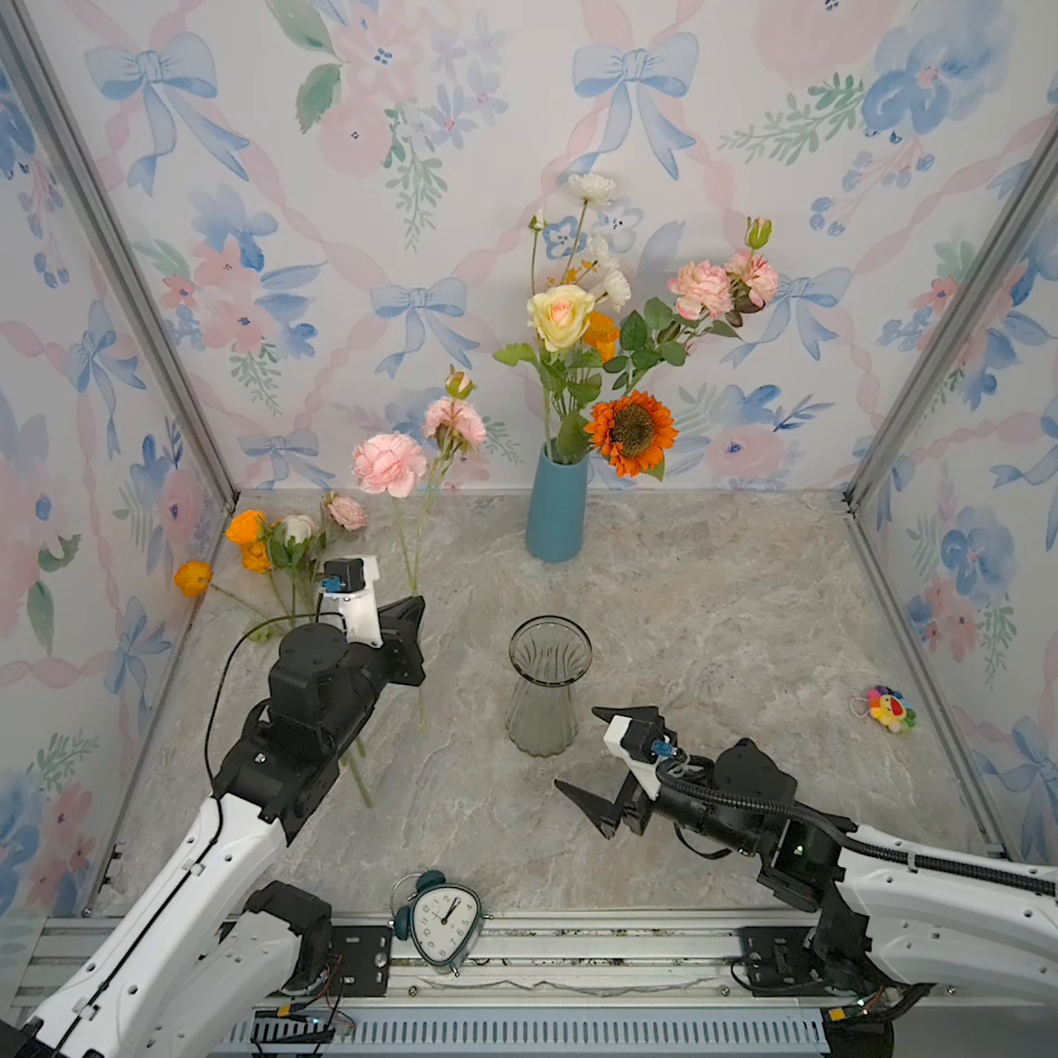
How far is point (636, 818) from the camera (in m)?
0.658
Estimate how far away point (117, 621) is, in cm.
92.3
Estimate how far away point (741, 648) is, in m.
1.031
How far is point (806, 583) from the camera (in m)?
1.109
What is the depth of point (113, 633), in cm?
91.9
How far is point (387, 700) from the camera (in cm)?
97.1
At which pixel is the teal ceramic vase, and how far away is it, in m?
(556, 509), 1.090 m
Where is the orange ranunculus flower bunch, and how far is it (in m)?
(246, 530), 1.116 m
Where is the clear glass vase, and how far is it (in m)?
(542, 705), 0.909 m
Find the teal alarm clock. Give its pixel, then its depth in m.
(442, 919), 0.752 m
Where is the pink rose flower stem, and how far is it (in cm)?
(356, 517), 114.7 cm
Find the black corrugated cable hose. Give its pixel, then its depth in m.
(821, 819), 0.520 m
